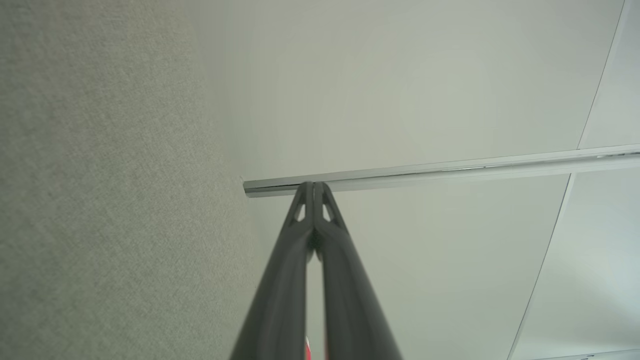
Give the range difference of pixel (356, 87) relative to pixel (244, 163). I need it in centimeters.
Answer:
-10.1
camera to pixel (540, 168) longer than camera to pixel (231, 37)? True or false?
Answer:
true
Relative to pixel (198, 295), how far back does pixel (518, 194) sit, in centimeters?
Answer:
51.0
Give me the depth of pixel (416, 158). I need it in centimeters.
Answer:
71.9
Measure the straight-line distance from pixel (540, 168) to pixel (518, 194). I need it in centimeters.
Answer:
10.0
